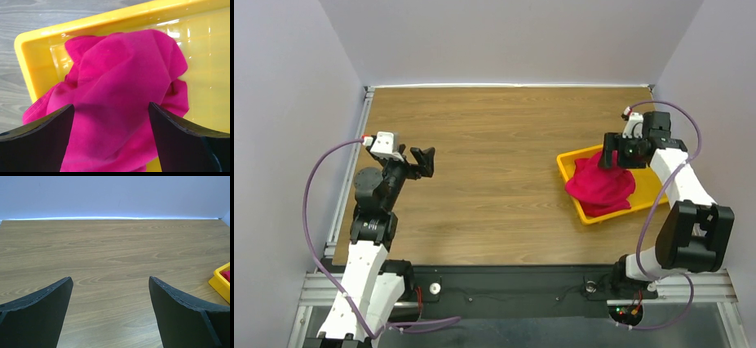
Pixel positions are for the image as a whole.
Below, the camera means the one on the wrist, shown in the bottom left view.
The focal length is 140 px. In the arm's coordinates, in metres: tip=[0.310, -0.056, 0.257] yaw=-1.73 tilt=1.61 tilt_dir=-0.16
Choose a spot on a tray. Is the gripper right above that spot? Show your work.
Tray: at (220, 280)
Going straight down, the gripper lands at: (98, 338)
Error right in the image ~ 0.370 m
Error up in the image ~ 0.164 m
Image right, in the arm's axes = (cos(yaw), sin(yaw)) = (cos(-1.73), sin(-1.73)) = (-0.159, -0.987)
Image up, in the arm's axes = (-sin(yaw), cos(yaw)) = (0.987, -0.159)
Move = error right * image right + error up * image up = 0.370 * (-0.159, -0.987) + 0.164 * (0.987, -0.159) = (0.103, -0.391) m
Target = tip + move = (0.310, -0.056) + (0.103, -0.391) = (0.413, -0.447) m
Distance to move = sqrt(0.103**2 + (-0.391)**2) = 0.404 m
Lined up (within 0.02 m)? 0.404 >= 0.02, so no
